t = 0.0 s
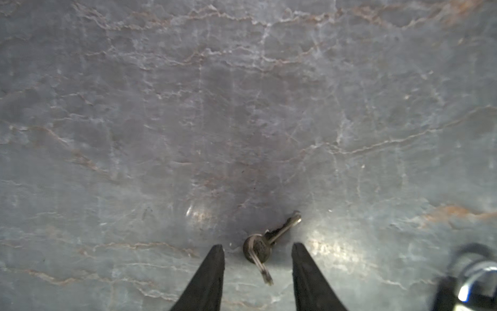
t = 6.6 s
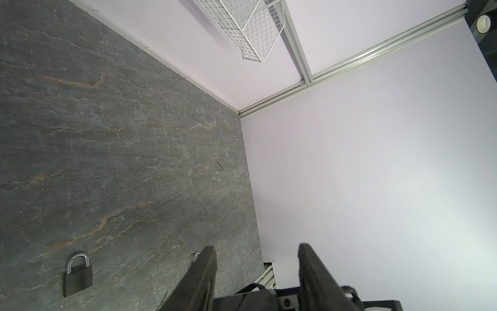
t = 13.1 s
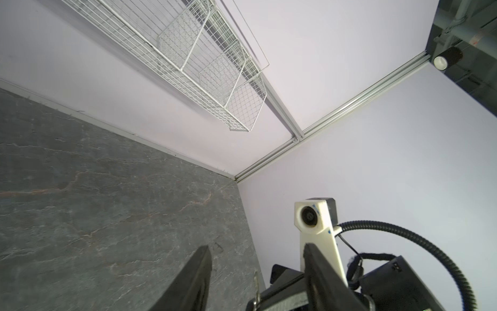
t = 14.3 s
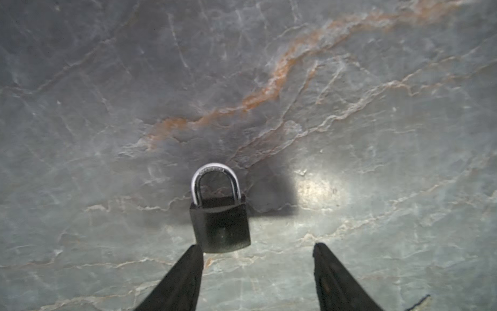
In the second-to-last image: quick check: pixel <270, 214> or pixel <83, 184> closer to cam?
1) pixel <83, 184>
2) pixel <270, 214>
1) pixel <83, 184>

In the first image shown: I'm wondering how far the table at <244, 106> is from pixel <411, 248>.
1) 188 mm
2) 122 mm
2) 122 mm

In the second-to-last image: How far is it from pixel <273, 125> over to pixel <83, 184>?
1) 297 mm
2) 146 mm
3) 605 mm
3) 605 mm

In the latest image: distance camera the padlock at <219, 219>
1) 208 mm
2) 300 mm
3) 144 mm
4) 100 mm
4) 100 mm

